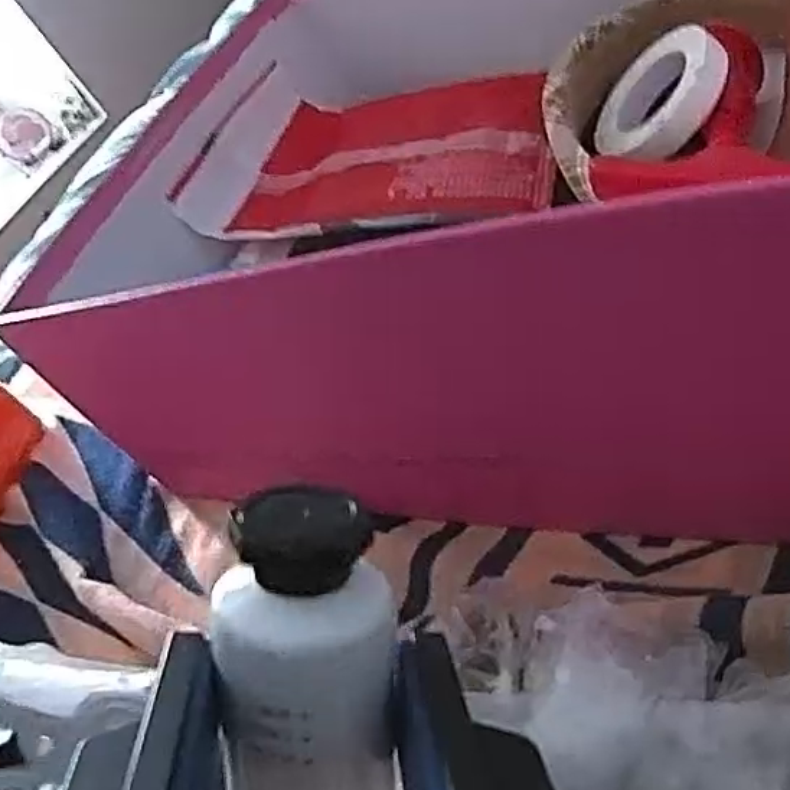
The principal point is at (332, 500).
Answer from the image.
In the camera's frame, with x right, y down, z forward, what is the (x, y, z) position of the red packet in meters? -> [0.044, -0.108, 0.343]
